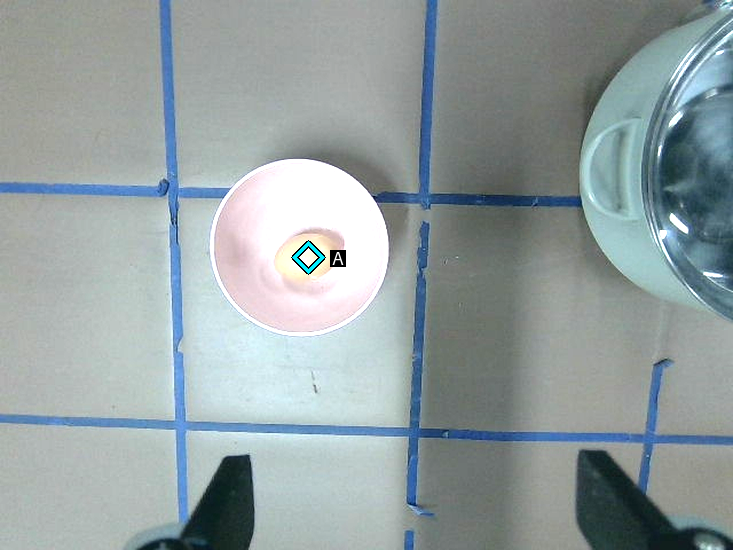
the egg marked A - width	5.6 cm.
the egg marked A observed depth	47.0 cm.
